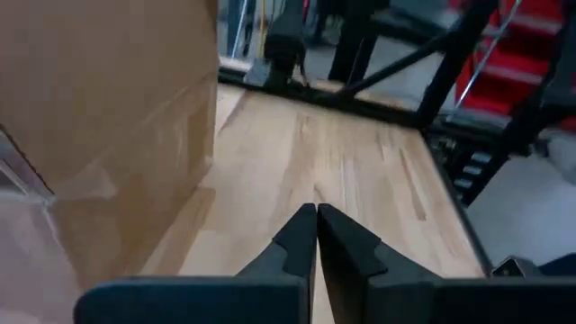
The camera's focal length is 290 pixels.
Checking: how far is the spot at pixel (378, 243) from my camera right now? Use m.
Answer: 0.074 m.
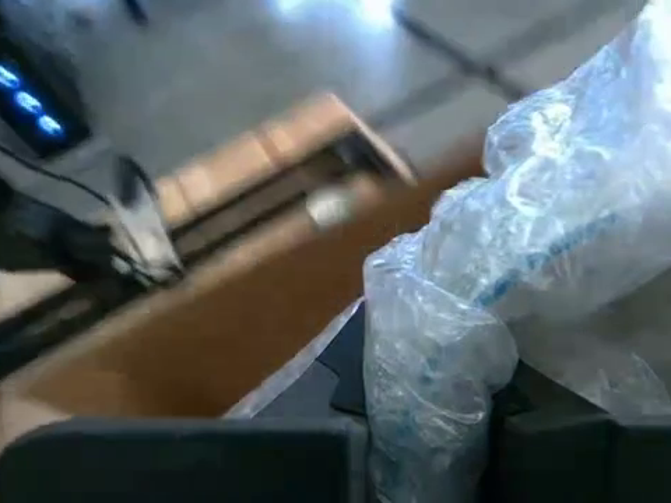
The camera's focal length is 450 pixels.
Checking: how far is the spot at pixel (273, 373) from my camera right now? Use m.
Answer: 0.294 m.
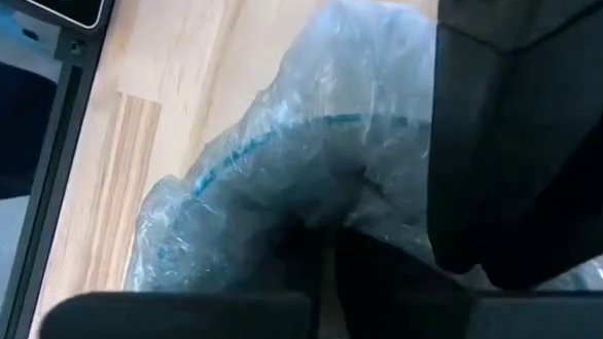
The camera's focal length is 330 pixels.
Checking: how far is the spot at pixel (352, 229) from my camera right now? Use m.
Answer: 0.090 m.
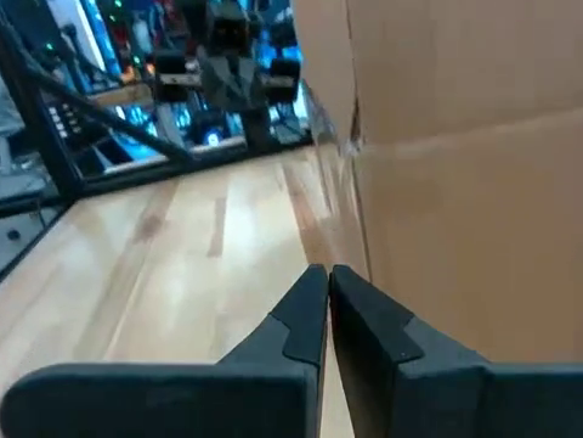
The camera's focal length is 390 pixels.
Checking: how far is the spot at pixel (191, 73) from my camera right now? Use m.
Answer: 0.490 m.
